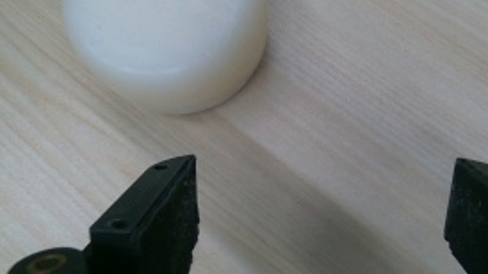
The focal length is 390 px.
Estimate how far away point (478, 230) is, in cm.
8.5
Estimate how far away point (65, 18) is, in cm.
12.1
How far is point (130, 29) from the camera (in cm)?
11.7
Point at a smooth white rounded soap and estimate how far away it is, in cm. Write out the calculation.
Location: (166, 4)
Edge pixels: (66, 25), (266, 25)
Span in pixels = 266 - 66 = 200 px
Physical span: about 6.2 cm
Distance = focal length * physical span / span in pixels = 390 * 6.2 / 200 = 12.1 cm
